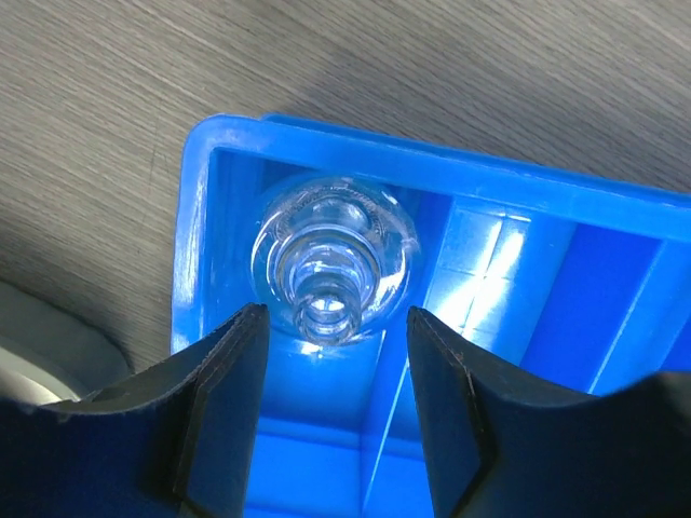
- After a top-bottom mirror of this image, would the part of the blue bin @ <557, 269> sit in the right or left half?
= right
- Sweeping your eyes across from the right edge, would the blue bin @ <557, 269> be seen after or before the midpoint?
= before
